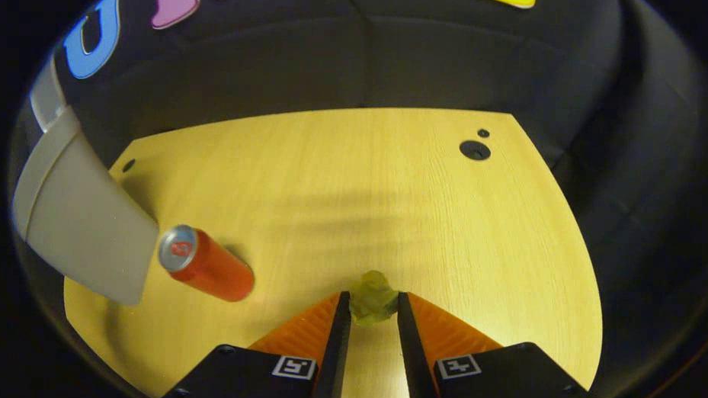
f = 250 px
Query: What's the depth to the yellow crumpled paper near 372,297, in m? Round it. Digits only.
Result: 0.14
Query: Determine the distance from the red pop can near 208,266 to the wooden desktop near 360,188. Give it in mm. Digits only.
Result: 215
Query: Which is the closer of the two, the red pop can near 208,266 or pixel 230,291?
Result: red pop can near 208,266
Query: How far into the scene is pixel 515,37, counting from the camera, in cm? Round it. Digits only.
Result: 26
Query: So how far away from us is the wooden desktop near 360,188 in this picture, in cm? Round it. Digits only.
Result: 32
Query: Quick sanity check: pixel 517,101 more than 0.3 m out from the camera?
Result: Yes.
